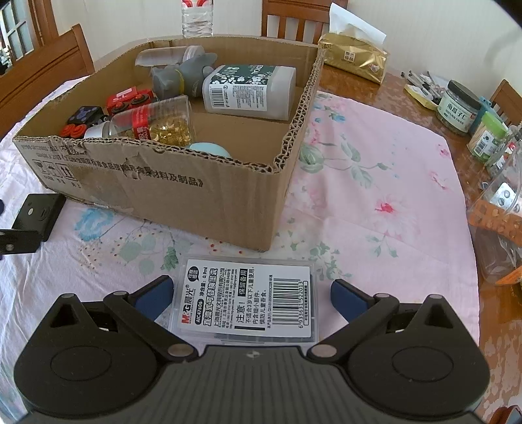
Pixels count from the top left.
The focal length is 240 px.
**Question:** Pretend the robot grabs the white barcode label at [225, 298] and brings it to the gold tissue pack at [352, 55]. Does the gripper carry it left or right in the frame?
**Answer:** right

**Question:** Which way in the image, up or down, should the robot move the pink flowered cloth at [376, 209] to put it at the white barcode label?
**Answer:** down

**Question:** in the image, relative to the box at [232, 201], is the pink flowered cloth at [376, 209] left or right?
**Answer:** right

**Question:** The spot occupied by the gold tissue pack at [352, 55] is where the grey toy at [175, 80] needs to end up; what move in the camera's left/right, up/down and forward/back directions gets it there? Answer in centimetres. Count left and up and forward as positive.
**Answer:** (-25.7, +15.4, +12.2)

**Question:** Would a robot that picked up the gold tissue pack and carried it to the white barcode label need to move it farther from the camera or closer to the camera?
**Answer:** closer

